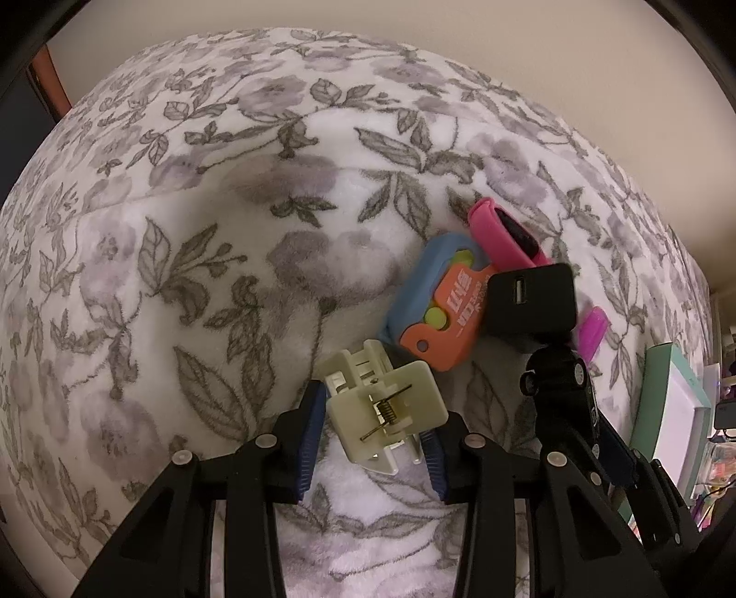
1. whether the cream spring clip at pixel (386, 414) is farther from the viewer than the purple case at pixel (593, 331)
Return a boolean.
false
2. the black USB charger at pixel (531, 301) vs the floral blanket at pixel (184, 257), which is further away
My answer is the floral blanket.
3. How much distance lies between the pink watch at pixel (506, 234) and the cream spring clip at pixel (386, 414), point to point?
~10 centimetres
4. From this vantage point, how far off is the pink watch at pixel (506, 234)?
13 centimetres or so.
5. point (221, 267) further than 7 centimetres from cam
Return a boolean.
true
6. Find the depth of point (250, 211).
It's roughly 15 centimetres from the lens.
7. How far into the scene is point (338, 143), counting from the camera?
It's 17 centimetres away.
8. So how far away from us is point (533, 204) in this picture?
Roughly 17 centimetres.
